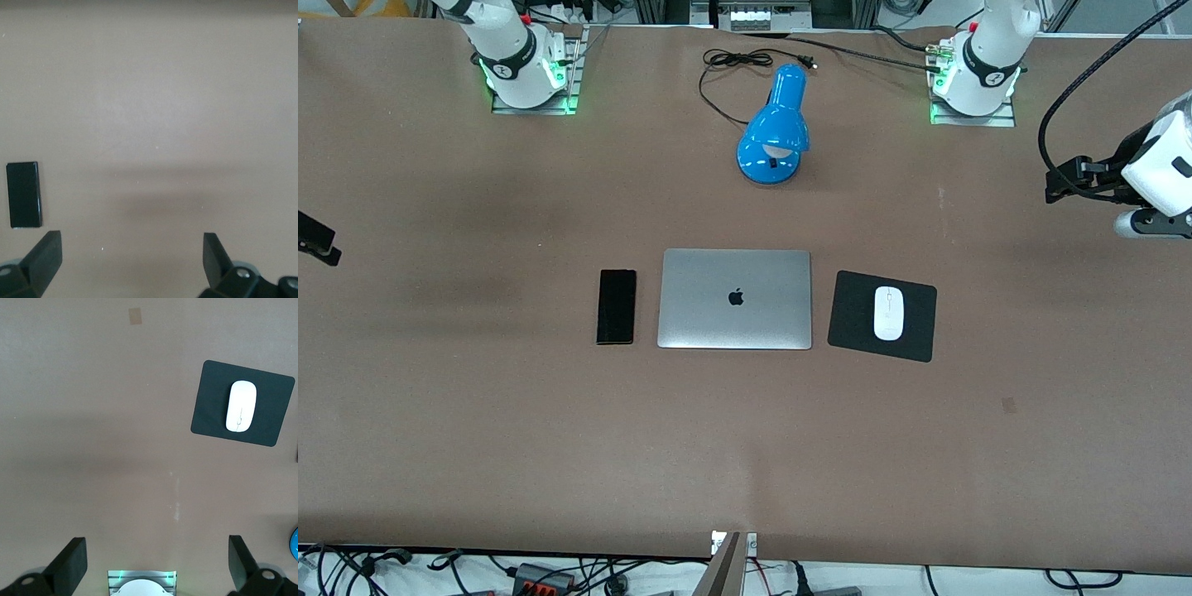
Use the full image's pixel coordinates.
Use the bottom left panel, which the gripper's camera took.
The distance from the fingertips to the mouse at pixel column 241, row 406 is 0.42m.
